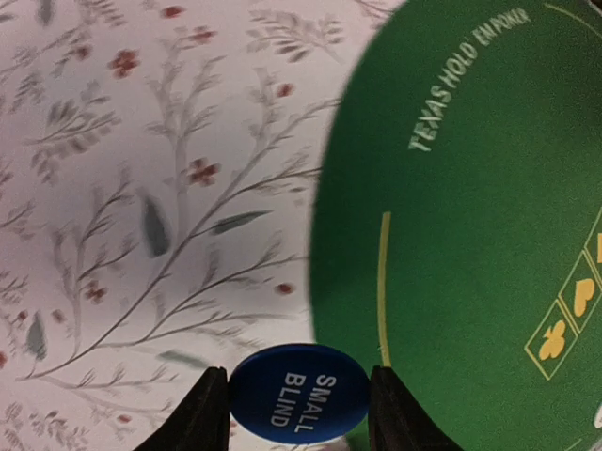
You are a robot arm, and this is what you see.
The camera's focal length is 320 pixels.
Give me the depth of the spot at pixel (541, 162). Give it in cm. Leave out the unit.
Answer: 16.6
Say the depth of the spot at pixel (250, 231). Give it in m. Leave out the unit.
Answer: 0.151
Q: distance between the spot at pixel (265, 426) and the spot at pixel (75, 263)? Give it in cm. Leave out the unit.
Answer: 12.7
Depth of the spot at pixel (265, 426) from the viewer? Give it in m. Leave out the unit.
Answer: 0.094
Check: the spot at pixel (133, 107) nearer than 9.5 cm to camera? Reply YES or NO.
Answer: NO.
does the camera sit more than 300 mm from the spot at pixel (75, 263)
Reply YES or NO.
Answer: NO.
